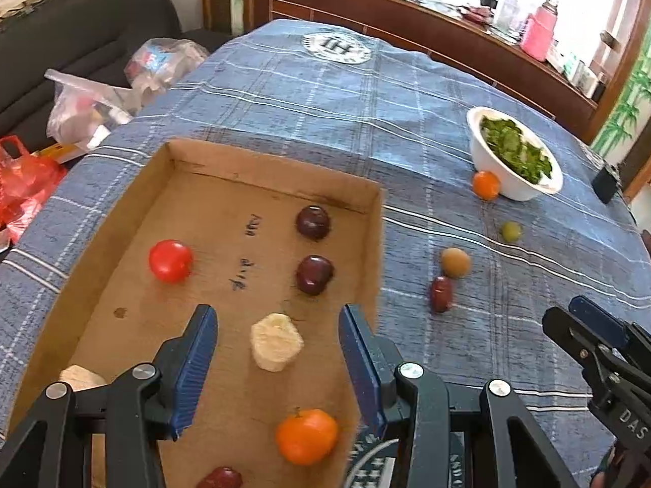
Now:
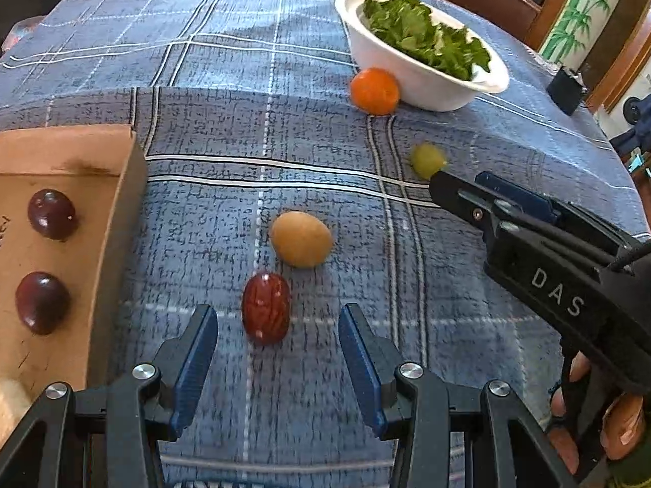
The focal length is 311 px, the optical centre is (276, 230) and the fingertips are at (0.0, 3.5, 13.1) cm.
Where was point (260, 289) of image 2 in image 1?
[441, 286]
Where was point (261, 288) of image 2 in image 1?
[441, 285]
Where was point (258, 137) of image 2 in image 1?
[425, 203]
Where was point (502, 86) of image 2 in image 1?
[557, 189]
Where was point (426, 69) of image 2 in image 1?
[515, 176]
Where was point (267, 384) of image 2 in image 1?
[436, 335]
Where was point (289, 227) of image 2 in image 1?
[451, 257]
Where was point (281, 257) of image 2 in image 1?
[444, 272]
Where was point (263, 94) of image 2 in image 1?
[428, 177]
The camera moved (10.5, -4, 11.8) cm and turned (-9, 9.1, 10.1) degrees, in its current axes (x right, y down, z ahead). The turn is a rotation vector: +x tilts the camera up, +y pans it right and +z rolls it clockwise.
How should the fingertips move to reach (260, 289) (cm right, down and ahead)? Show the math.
Match in image 1: (441, 286)
Lens distortion: too large to triangulate
Estimated depth ≈ 12.6 cm
Right of the camera = (x − centre x) × depth ÷ focal length = (260 − 276) × 12.6 ÷ 311 = -0.6 cm
Down from the camera = (y − centre y) × depth ÷ focal length = (289 − 230) × 12.6 ÷ 311 = 2.4 cm
From the fingertips = (right, down, depth) − fingertips = (-0.6, 2.4, 12.6) − (0.0, 3.5, 13.1) = (-0.6, -1.1, -0.5) cm
Between the fingers? maybe
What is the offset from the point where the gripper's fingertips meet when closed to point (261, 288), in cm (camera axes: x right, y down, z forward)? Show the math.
Match in image 1: (441, 285)
Lens distortion: too large to triangulate
Estimated depth ≈ 12.6 cm
Right of the camera = (x − centre x) × depth ÷ focal length = (261 − 276) × 12.6 ÷ 311 = -0.6 cm
Down from the camera = (y − centre y) × depth ÷ focal length = (288 − 230) × 12.6 ÷ 311 = 2.3 cm
From the fingertips = (right, down, depth) − fingertips = (-0.6, 2.3, 12.6) − (0.0, 3.5, 13.1) = (-0.6, -1.2, -0.5) cm
Between the fingers? maybe
